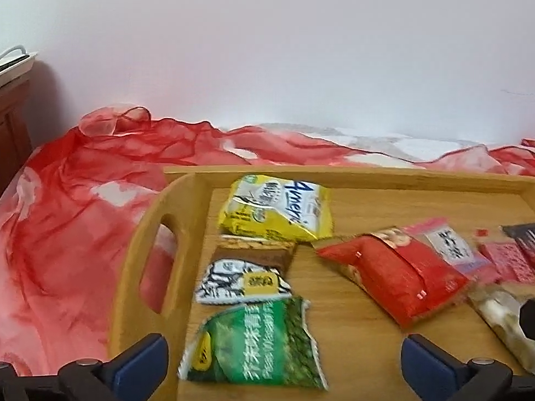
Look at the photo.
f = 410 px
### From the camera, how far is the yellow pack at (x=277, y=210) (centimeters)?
28.1 cm

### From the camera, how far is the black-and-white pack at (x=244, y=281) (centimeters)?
23.3 cm

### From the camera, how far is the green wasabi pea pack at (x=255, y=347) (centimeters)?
19.4 cm

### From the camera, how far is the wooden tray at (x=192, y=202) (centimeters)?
30.8 cm

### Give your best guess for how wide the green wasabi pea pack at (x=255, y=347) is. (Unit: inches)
2.4 in

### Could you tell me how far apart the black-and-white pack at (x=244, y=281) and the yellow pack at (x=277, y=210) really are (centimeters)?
6.8 cm

